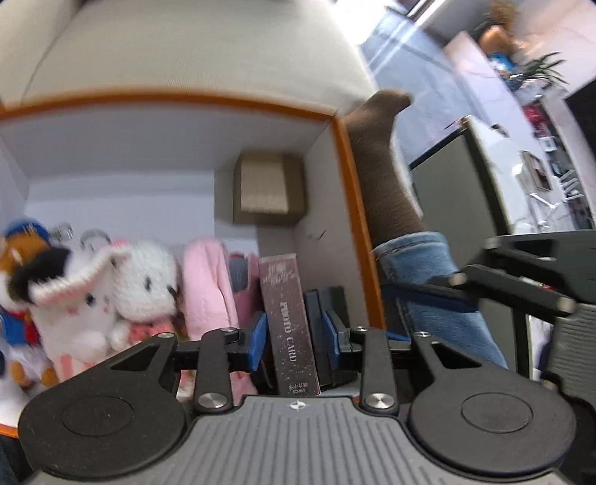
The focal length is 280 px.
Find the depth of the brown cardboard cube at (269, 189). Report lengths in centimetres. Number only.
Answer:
22.1
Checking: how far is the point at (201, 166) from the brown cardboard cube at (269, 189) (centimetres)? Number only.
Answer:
6.4
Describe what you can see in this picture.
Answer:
A black and grey gripper hovers over an open box of plush toys, pink fabric items and small cartons, with a person's jean-clad leg beside it and a pale seat and a grey floor behind.
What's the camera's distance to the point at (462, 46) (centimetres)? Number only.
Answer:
156.8
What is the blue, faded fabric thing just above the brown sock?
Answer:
It is the leg of a pair of blue denim jeans that someone is wearing.
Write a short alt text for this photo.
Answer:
A two-fingered gripper reaches over a slim dark box inside an open white-lined box that also holds soft toys.
